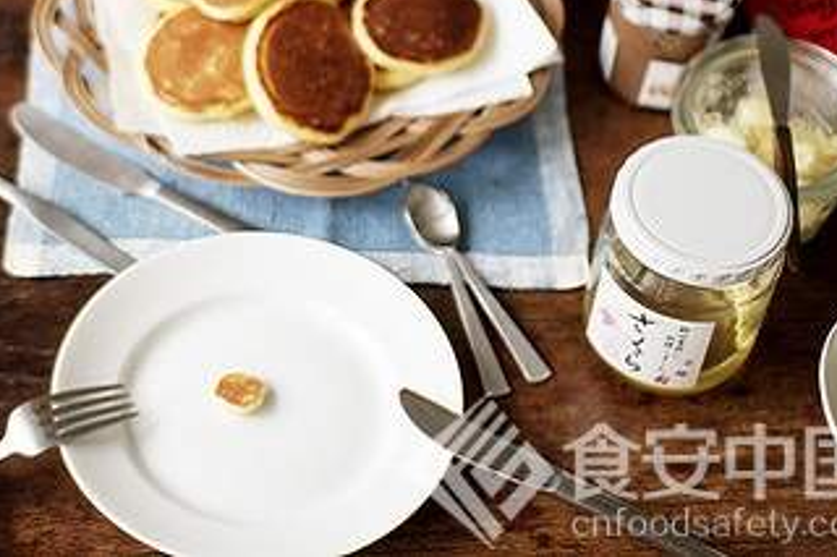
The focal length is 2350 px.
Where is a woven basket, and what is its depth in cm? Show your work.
Location: (296, 163)
Endpoints: (35, 6), (558, 37)
Span in pixels = √((558 - 35)² + (37 - 6)²) = 524 px
Real span ≈ 28.6 cm
Depth = focal length × real span / span in pixels = 2350 × 28.6 / 524 = 128.3 cm
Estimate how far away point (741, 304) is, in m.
1.121
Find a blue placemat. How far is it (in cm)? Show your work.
Location: (485, 184)
Endpoints: (24, 152), (579, 189)
Span in pixels = √((579 - 24)² + (189 - 152)²) = 556 px
Real span ≈ 29.5 cm
Depth = focal length × real span / span in pixels = 2350 × 29.5 / 556 = 124.7 cm
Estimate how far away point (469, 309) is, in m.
1.196
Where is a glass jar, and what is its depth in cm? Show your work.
Location: (686, 265)
Endpoints: (649, 390), (720, 142)
Span in pixels = √((720 - 649)² + (390 - 142)²) = 258 px
Real span ≈ 12.3 cm
Depth = focal length × real span / span in pixels = 2350 × 12.3 / 258 = 112.0 cm
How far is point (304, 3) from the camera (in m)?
1.265
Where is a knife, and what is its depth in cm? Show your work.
Location: (780, 116)
Endpoints: (767, 16), (799, 268)
Span in pixels = √((799 - 767)² + (268 - 16)²) = 254 px
Real span ≈ 13.2 cm
Depth = focal length × real span / span in pixels = 2350 × 13.2 / 254 = 122.1 cm
